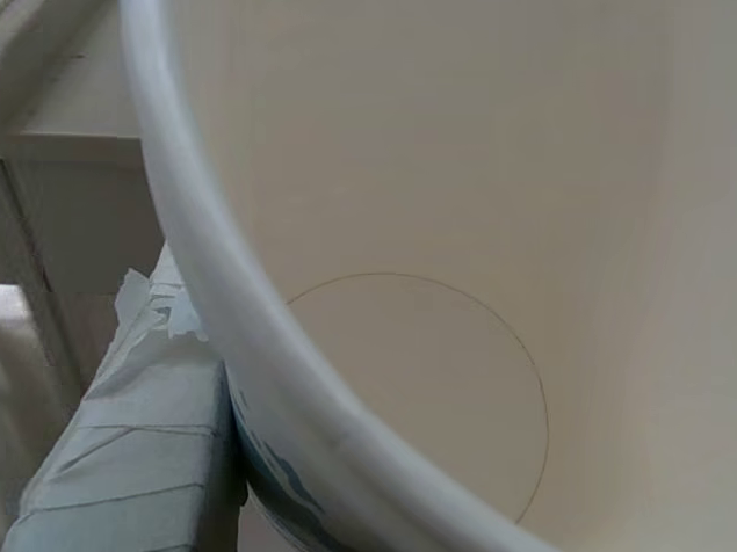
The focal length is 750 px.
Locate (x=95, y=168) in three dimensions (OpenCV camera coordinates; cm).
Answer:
(-12.2, -4.8, 33.2)

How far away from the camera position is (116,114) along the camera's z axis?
32.8cm

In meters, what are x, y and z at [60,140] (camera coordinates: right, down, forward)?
(-0.131, -0.057, 0.316)

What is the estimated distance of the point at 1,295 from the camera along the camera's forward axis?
0.619m

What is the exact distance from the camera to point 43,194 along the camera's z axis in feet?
1.140

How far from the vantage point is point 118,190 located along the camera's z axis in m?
0.342

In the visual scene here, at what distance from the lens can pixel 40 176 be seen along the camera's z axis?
33.9 cm

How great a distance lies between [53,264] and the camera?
383 millimetres

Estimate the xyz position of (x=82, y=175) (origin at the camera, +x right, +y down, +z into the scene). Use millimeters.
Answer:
(-129, -45, 337)

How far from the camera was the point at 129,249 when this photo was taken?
14.53 inches

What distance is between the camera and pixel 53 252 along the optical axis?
376 millimetres

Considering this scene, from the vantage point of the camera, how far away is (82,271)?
384mm
